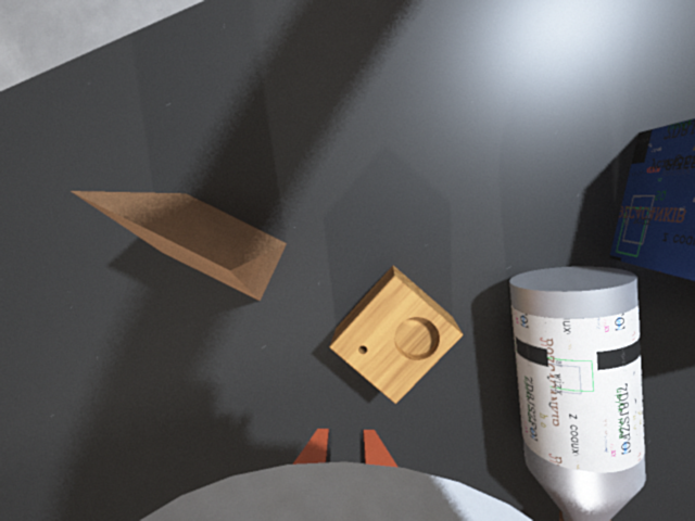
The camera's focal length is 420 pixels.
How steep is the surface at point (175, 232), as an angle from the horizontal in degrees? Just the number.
90
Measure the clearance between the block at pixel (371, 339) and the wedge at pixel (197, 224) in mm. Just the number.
58
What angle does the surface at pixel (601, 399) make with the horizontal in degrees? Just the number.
2
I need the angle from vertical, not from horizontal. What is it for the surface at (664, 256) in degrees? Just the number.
0
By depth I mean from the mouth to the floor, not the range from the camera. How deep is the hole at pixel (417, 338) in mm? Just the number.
9
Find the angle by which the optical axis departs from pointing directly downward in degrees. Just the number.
10
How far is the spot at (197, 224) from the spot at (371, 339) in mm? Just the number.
123
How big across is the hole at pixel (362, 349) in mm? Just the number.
6
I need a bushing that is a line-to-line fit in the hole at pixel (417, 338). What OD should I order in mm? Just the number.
28
